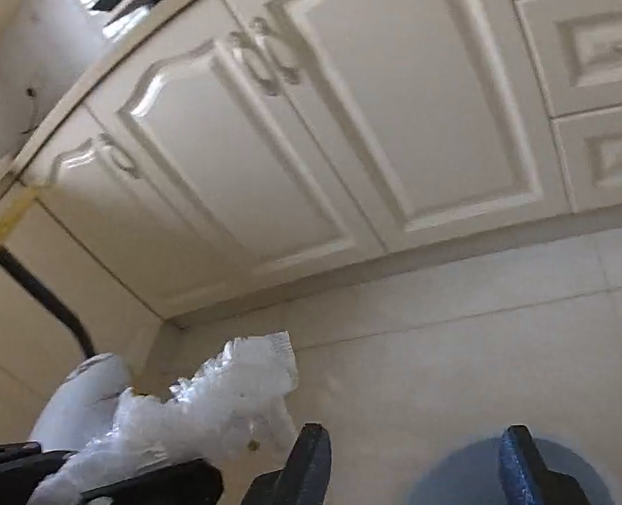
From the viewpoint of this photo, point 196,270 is 44.0 in away.
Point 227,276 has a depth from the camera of 43.9 in.
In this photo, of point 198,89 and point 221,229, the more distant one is point 221,229.
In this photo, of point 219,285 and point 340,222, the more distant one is point 219,285.
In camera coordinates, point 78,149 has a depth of 35.4 in.
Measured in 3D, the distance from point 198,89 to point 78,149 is 14.2 in.
